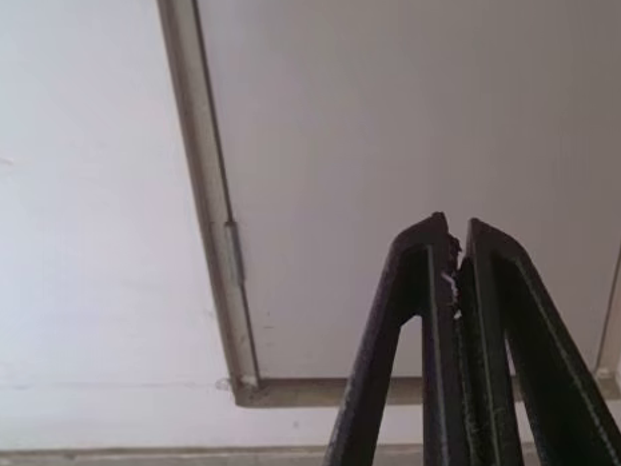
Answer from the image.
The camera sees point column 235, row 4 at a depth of 0.944 metres.
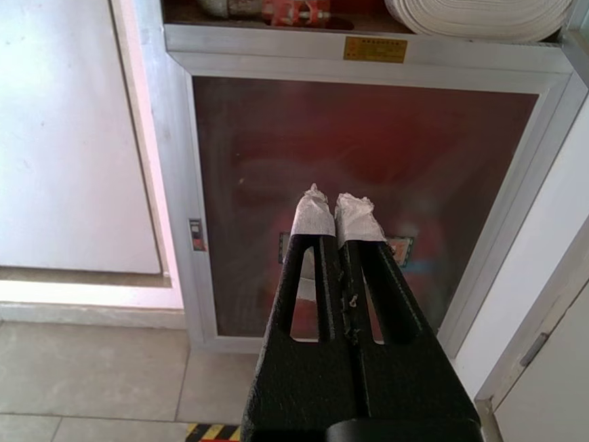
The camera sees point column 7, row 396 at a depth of 1.183 metres.
